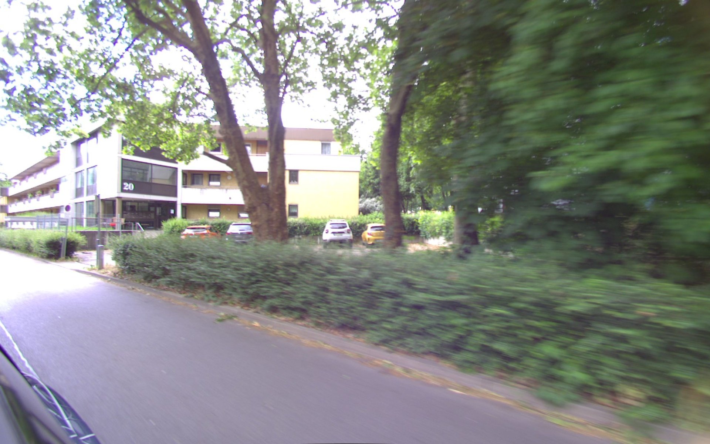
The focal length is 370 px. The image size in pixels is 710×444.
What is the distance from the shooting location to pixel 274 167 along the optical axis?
899 centimetres

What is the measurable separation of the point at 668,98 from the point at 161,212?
1415 inches

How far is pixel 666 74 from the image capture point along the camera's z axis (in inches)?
88.0

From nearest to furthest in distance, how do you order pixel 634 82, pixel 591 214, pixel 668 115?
pixel 668 115, pixel 634 82, pixel 591 214

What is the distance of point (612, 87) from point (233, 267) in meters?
5.54

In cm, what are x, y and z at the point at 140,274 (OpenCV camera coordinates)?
(-522, 131, 923)

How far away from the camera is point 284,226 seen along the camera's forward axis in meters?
8.89

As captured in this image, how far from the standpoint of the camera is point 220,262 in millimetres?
6352

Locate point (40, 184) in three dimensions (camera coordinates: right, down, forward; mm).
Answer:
(-35601, -4061, 42562)

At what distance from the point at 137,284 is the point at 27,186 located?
181 ft

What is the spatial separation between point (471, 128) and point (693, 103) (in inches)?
137

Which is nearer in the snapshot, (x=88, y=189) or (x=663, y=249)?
(x=663, y=249)

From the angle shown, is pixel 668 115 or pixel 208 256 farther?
pixel 208 256

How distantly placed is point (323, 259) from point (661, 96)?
3943mm

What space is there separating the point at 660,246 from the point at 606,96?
1678mm

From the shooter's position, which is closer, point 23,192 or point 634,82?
point 634,82

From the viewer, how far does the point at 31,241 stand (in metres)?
18.3

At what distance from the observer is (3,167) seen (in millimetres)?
72844

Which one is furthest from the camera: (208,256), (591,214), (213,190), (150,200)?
(213,190)

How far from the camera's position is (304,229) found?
5.89 m

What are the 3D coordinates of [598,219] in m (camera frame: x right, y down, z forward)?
(2.70, -0.01, 4.00)

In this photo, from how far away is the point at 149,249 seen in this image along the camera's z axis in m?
8.88

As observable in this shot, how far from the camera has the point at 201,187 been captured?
1272 inches
